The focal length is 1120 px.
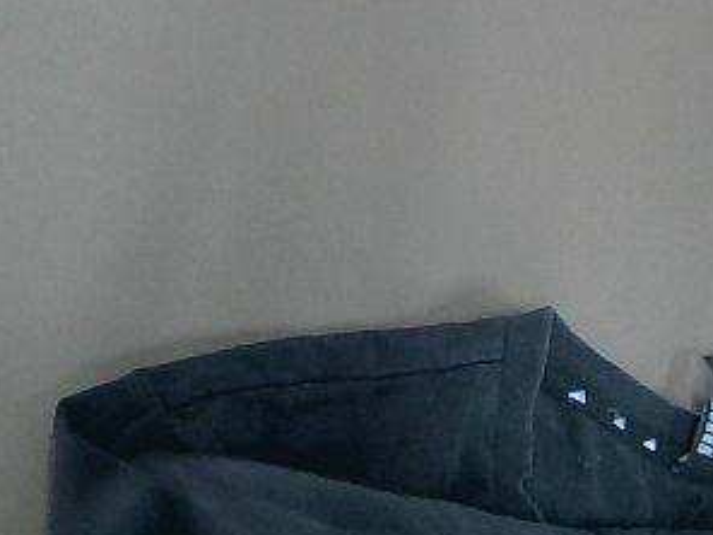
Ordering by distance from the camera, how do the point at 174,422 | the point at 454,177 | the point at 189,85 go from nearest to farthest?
the point at 174,422 → the point at 189,85 → the point at 454,177

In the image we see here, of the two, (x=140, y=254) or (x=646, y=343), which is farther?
(x=646, y=343)

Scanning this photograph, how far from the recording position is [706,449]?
418 millimetres

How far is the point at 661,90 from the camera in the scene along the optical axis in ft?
1.530

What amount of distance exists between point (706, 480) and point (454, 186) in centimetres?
14.8

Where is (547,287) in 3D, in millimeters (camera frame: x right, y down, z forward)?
(70, 7, 404)

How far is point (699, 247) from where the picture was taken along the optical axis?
45.8 centimetres

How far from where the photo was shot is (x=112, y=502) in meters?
0.292

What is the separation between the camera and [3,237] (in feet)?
0.987

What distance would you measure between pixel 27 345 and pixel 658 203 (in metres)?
0.263

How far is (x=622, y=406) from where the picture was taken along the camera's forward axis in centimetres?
40.0

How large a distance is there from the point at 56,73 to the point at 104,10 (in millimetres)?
27

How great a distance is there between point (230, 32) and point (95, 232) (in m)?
0.083

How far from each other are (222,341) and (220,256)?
0.084ft

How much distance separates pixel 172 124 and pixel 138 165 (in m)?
0.018

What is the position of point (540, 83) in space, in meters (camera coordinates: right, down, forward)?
(0.071, -0.071, 0.429)

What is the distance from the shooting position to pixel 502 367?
0.369 meters

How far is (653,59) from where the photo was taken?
1.533 feet

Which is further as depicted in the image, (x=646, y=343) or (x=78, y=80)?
(x=646, y=343)

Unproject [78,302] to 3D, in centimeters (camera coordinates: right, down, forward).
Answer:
(-7.5, 1.0, 30.7)

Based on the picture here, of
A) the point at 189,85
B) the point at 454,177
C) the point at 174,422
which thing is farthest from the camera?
the point at 454,177

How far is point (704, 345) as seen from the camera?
44.4 centimetres

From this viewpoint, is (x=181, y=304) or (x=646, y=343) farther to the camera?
(x=646, y=343)
